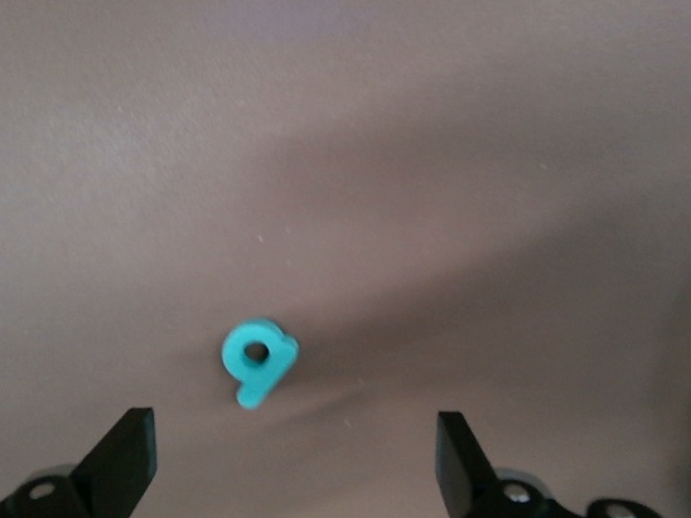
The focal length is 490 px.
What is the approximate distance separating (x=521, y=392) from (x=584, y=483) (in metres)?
0.051

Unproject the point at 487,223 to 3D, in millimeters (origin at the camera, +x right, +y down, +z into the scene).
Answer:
(52, -13, 180)

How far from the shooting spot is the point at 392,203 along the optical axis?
0.178 m

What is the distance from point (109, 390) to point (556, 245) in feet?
0.602

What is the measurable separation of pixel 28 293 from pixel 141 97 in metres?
0.088

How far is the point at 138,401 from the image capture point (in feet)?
0.642

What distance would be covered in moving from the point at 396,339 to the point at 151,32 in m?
0.142

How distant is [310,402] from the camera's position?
19.6cm

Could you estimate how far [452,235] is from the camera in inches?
7.13

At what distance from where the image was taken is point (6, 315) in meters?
0.187

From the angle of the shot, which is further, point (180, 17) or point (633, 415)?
point (633, 415)

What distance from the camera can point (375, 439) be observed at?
7.88 inches

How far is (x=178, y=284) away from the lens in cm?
18.4

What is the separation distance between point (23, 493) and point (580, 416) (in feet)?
0.623

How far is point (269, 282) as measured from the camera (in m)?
0.185

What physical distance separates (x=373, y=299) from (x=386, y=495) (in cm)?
8.7

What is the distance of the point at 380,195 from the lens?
17.8 cm

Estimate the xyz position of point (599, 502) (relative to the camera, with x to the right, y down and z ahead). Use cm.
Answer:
(5.3, 5.1, 10.4)

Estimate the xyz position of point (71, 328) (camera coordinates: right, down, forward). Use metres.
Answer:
(-0.108, 0.027, 0.188)

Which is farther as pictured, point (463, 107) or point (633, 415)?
point (633, 415)
